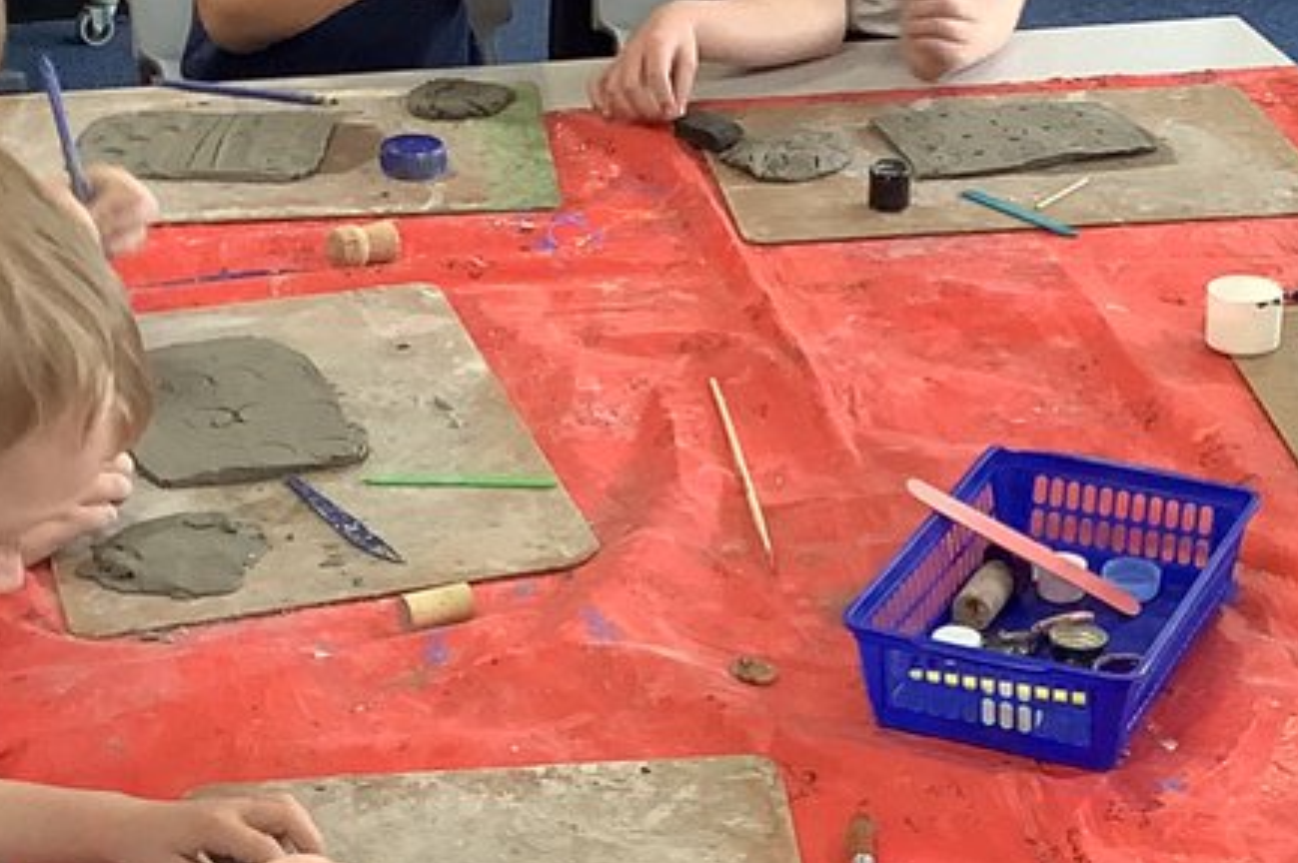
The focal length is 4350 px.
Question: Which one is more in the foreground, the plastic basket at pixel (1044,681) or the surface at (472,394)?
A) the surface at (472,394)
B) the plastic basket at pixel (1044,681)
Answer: B

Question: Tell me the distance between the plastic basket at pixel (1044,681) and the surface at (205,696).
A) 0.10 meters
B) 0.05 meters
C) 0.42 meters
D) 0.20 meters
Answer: C

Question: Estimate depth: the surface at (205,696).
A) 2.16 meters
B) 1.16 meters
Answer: A

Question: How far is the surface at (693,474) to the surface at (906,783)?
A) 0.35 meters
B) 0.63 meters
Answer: A

